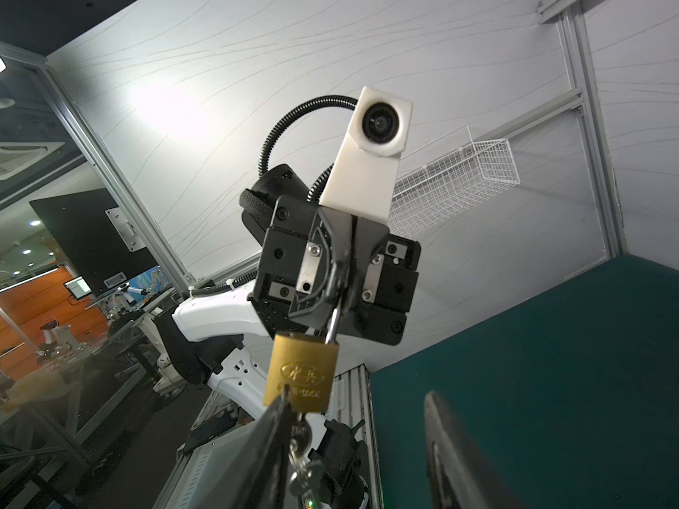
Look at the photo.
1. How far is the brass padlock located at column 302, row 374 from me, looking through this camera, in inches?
From the lens, the brass padlock located at column 302, row 374 is about 4.2 inches away.
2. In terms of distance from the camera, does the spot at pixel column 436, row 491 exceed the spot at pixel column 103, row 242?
no
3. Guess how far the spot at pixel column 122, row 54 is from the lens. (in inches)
The depth of the spot at pixel column 122, row 54 is 24.2 inches.
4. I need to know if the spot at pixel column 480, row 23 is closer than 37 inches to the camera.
yes
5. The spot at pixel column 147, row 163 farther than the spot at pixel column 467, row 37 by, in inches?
In this image, the spot at pixel column 147, row 163 is behind the spot at pixel column 467, row 37 by roughly 3.6 inches.
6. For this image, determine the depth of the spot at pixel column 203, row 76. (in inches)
The spot at pixel column 203, row 76 sits 24.5 inches from the camera.
